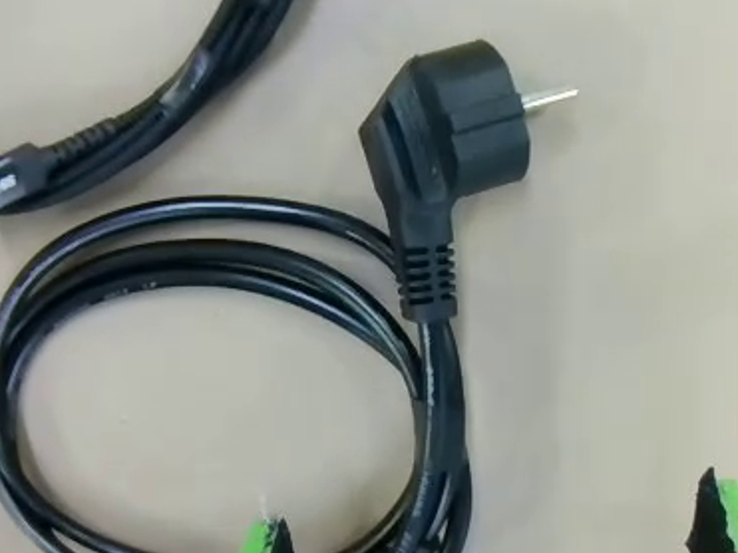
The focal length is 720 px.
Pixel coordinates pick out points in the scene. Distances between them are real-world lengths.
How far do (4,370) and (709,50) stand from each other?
239 mm

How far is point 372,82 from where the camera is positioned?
19.7 cm

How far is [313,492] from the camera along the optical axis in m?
0.223

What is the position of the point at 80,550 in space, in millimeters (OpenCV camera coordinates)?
(-106, 97, 235)

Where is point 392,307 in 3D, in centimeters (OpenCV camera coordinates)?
(0.7, 0.9, 20.9)

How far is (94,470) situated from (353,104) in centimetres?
14.7

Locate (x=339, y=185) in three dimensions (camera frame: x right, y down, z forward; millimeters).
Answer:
(-8, -26, 204)

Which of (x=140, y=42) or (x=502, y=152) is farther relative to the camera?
(x=140, y=42)

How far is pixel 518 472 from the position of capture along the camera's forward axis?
21.6 cm

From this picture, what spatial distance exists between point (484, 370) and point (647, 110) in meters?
0.090

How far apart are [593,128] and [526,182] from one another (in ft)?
0.082

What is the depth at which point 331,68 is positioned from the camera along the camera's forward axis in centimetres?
19.7

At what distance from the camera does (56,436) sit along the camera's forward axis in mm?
227

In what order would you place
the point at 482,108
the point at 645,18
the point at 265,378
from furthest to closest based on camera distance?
the point at 265,378 > the point at 645,18 > the point at 482,108

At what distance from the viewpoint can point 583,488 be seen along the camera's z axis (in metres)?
0.216

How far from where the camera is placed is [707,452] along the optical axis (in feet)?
0.690

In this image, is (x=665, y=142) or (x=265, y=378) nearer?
(x=665, y=142)

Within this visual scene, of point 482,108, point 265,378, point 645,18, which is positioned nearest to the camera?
point 482,108

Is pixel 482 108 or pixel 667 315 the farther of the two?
pixel 667 315

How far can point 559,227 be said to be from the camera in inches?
7.90

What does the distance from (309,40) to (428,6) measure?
0.034 m

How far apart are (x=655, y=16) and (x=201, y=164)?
0.137 m

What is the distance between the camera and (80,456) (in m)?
0.228
